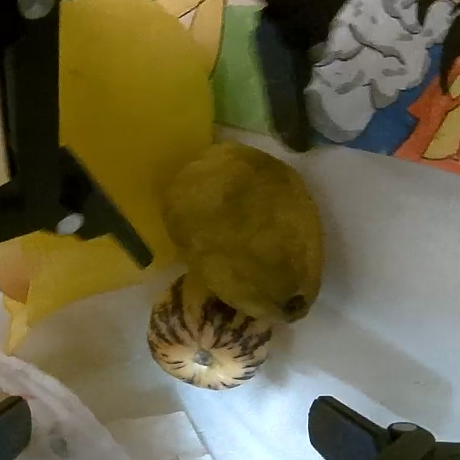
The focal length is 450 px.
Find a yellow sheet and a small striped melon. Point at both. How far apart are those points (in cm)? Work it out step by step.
Yellow sheet: at (129, 118), depth ≈ 15.6 cm
Small striped melon: at (208, 349), depth ≈ 17.1 cm
Difference in the image plane ≈ 9.2 cm
Depth difference = 17.1 − 15.6 = 1.5 cm
Total distance = √(difference in the image plane² + depth difference²) = √(9.2² + 1.5²) = 9.3 cm
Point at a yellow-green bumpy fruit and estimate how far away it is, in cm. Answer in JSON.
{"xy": [246, 226], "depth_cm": 13.4}
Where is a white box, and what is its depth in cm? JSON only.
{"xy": [436, 262], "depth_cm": 11.3}
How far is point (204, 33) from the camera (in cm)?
20.4
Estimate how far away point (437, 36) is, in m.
0.10
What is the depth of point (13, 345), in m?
0.21
